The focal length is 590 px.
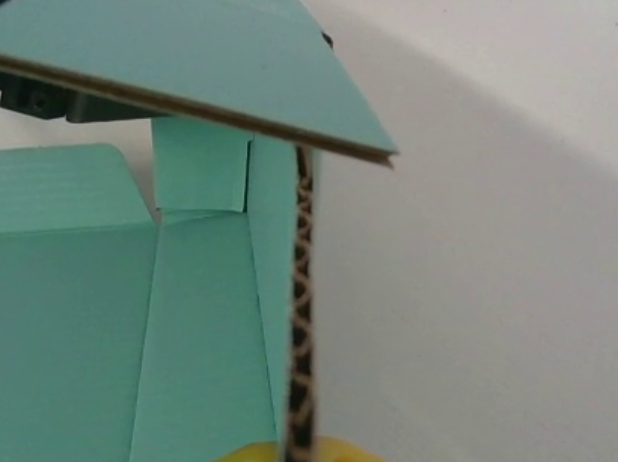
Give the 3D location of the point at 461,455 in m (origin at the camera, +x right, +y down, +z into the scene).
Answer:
(0.053, 0.078, 0.203)

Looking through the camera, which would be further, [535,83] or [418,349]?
[535,83]

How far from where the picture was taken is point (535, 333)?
0.731ft

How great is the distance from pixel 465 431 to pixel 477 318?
0.144ft

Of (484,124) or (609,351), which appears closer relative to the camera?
(609,351)

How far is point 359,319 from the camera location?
9.16 inches

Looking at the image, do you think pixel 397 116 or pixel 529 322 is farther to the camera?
pixel 397 116

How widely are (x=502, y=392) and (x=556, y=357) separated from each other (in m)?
0.025

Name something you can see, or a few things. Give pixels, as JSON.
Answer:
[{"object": "held panel", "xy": [302, 330]}]

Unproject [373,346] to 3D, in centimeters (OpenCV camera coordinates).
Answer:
(2.4, 4.5, 22.6)

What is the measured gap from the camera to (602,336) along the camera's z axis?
220 mm

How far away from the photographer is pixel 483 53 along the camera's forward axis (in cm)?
29.8

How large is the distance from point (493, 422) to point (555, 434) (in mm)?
21

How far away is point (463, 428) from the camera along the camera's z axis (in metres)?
0.208

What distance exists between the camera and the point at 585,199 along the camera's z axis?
25.0cm

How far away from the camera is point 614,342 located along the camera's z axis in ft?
0.715

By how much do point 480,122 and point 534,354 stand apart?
112mm

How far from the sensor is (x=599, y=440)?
201mm
